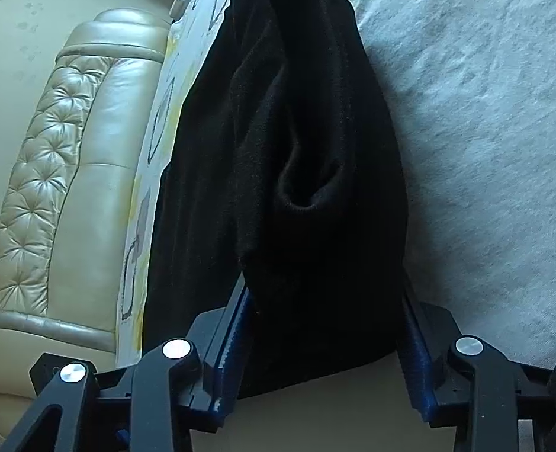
1. Estimate how far from the lens the surface at (355, 7) is. (in centimetres) Digits only.
17.3
2. Estimate how far from the lens the padded leather headboard at (71, 176) is. (in centimetres) Digits only.
113.5
3. In this image, which is closer: the surface at (537, 182) or the surface at (70, 185)?
surface at (537, 182)
4. Estimate how far from the lens the surface at (510, 58) is. (in centimetres) Digits only.
8.7
5. What is the direct line distance between the surface at (510, 58) and the padded leather headboard at (71, 176)? (in centimetres) Digits only.
133.4
6. Which of the surface at (361, 316) and the surface at (51, 151) is at the greater distance from the camera?
surface at (51, 151)
7. Need depth of the surface at (51, 225) from the camera. (in centimetres) Digits only.
104.8
